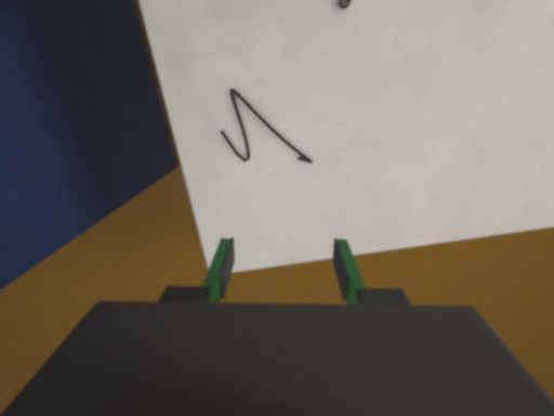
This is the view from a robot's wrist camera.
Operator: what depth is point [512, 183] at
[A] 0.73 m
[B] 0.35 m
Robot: B
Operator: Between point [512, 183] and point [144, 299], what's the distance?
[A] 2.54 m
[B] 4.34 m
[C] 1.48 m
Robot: C
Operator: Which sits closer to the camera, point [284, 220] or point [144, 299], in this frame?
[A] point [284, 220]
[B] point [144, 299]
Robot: A
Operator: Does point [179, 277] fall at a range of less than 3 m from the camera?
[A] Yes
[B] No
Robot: A
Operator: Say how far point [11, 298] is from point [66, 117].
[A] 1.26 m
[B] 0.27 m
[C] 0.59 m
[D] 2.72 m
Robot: A
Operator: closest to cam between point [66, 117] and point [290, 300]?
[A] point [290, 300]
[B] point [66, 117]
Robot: B
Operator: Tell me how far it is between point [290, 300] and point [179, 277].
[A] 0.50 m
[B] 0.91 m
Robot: A
